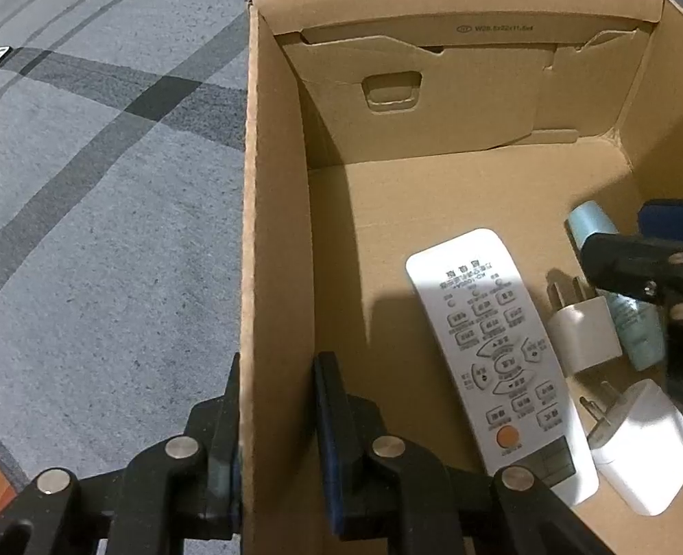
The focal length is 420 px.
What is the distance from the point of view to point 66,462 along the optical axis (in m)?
0.178

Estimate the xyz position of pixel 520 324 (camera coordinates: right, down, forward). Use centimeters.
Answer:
(7.8, 2.1, 17.1)

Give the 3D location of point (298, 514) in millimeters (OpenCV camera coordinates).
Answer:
(-9, 62, 98)

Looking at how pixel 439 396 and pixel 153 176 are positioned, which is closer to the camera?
pixel 439 396

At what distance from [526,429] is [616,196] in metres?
0.154

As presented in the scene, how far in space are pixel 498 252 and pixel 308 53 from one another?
125mm

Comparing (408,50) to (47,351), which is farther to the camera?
(47,351)

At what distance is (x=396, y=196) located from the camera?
0.230 m

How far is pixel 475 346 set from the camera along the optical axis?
0.558 ft

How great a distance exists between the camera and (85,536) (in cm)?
5.7

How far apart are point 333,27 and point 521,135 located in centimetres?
13.2

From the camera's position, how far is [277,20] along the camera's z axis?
0.502ft

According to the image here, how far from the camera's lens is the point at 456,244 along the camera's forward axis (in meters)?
0.188

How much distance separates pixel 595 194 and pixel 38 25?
811 millimetres

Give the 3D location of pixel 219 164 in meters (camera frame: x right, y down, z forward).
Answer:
(-0.079, -0.074, 0.263)

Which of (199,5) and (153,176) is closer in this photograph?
(153,176)

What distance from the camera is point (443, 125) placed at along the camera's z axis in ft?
0.715

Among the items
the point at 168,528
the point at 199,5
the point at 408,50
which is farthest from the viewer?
the point at 199,5

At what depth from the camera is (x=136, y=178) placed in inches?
10.51

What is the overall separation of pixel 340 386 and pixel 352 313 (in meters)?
0.100

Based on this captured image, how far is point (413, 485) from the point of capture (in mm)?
70

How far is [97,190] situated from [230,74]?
147 millimetres

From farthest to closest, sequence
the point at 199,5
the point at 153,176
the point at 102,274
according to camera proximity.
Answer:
the point at 199,5 > the point at 153,176 > the point at 102,274
